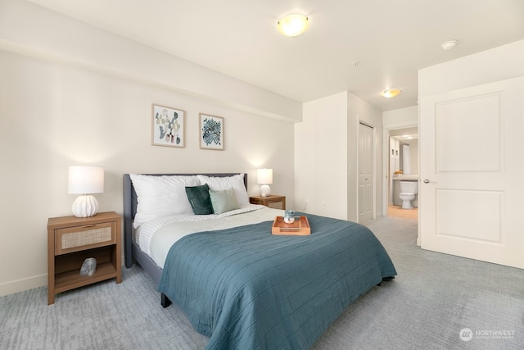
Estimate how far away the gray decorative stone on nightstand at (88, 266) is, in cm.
218.9
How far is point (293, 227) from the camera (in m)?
1.890
